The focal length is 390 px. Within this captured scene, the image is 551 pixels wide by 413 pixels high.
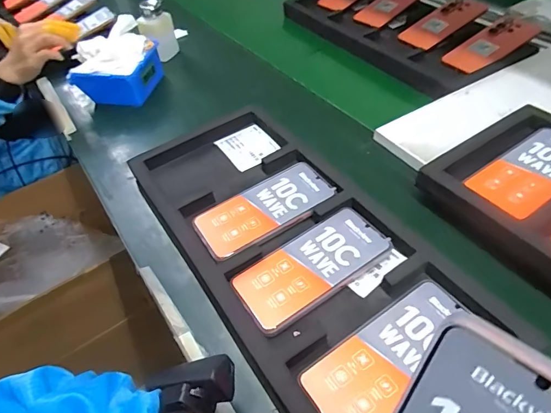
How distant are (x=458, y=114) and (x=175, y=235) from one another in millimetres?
450

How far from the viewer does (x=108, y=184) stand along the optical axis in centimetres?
57.5

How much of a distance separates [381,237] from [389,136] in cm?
18.6

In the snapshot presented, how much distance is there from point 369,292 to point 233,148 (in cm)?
29.5

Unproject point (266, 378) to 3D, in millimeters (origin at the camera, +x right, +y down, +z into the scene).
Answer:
(-8, 154, 350)

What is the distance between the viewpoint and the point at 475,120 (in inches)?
23.48

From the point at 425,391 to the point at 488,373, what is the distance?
0.032m

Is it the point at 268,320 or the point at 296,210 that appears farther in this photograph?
the point at 296,210

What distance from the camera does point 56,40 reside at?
2.124 feet

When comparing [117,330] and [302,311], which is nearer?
[302,311]

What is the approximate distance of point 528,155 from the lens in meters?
0.492

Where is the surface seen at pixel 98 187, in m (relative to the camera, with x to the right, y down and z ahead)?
(-0.262, -0.027, 0.577)

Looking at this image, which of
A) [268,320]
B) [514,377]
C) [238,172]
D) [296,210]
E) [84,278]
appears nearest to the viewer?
[514,377]

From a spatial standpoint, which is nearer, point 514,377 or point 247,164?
point 514,377

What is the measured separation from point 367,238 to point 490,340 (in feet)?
0.931

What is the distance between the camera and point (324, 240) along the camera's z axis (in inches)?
17.69

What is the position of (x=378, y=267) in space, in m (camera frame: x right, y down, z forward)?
(0.113, 0.067, 0.435)

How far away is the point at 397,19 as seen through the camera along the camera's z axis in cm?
83.8

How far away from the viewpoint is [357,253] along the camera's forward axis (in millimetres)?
435

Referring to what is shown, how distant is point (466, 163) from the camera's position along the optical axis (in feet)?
1.588

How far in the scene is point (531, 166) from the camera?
480 mm

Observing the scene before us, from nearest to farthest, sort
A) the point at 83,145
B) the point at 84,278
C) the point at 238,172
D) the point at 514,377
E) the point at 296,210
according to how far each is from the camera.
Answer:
the point at 514,377 < the point at 296,210 < the point at 238,172 < the point at 83,145 < the point at 84,278

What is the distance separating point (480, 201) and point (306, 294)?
22.4 centimetres
